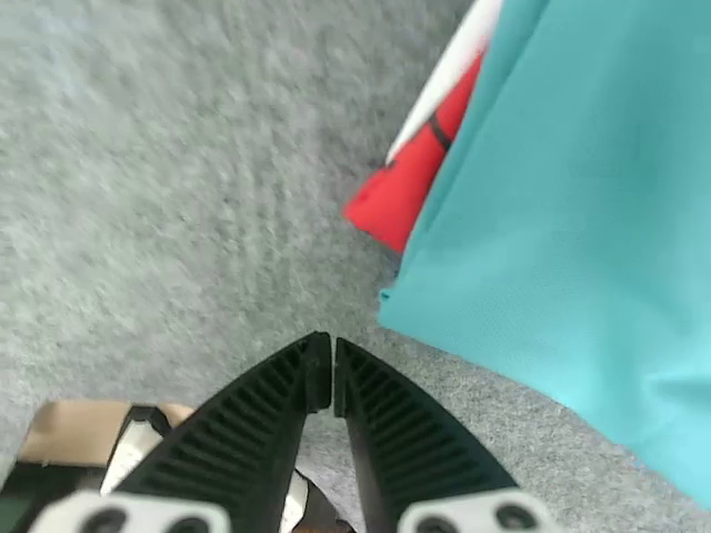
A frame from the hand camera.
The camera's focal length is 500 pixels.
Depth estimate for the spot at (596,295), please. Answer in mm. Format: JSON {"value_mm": 141}
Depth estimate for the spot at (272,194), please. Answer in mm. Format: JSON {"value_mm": 182}
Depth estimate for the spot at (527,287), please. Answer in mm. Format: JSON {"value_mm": 146}
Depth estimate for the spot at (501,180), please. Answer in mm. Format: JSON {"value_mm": 123}
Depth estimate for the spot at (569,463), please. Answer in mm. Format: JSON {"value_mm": 232}
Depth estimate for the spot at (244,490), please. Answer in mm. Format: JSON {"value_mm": 82}
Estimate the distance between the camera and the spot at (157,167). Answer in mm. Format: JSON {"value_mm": 181}
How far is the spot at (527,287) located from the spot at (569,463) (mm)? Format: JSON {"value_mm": 130}
